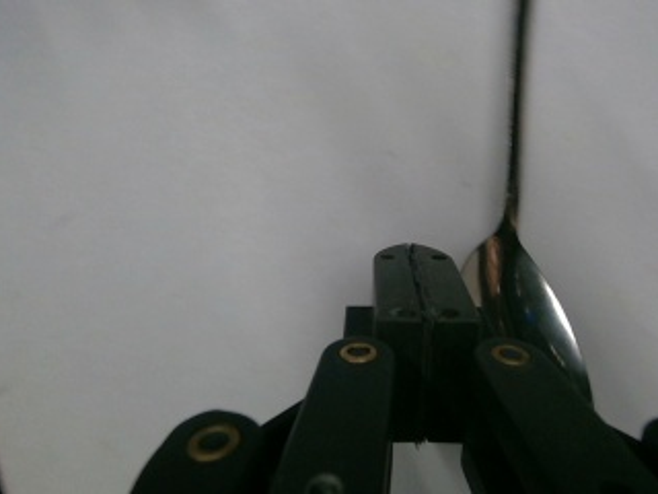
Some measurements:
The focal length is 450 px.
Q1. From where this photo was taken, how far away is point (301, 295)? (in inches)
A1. 4.4 inches

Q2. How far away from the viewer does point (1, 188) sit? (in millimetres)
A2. 126 millimetres

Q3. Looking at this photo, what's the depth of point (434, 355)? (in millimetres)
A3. 72 millimetres

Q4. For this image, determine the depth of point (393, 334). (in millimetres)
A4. 72 millimetres

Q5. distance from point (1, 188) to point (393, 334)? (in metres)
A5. 0.116 metres

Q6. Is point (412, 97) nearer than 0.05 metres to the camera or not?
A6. nope

